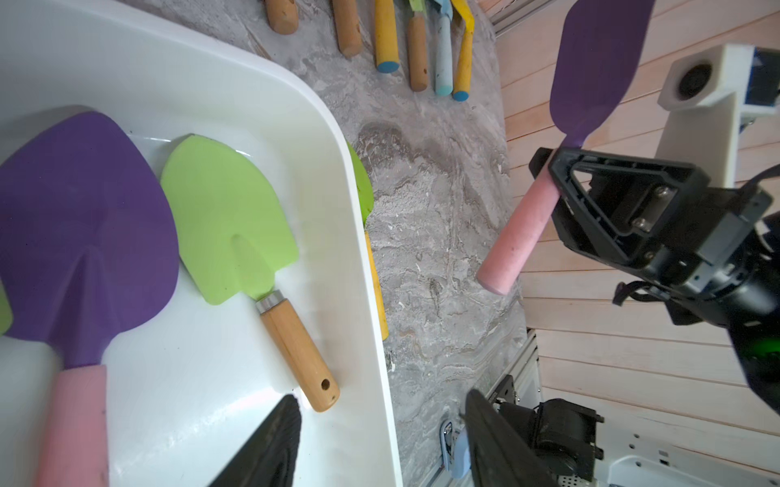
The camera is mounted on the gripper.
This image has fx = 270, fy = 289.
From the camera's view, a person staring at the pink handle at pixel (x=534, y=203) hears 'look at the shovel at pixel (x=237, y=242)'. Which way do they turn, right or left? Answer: left
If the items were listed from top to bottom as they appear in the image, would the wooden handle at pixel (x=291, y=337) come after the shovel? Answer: yes
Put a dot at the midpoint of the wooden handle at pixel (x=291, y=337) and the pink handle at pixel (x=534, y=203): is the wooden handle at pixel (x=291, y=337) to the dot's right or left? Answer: left
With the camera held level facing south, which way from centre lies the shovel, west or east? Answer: east
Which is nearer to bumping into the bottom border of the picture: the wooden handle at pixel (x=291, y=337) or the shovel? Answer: the wooden handle
